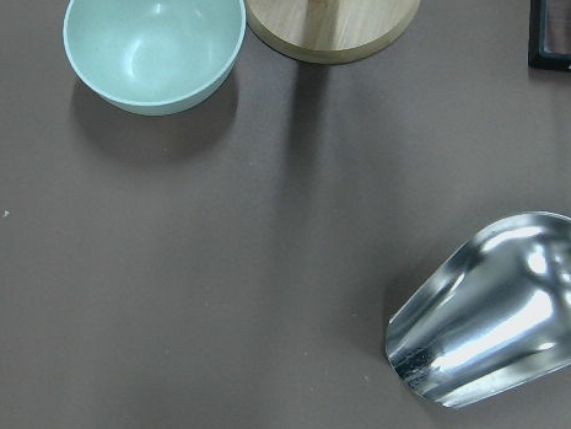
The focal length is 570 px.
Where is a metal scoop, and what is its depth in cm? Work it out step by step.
Pixel: (502, 316)
Endpoints: (468, 241), (526, 381)
Apparent size = sqrt((526 - 468)^2 + (381 - 241)^2) = 152 px
Physical size: about 9.3 cm
Distance from the camera = focal length * physical size / apparent size = 570 * 9.3 / 152 = 34.9 cm
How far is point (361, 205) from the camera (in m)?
0.419
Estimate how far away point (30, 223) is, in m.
0.440
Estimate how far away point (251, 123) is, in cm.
44.4
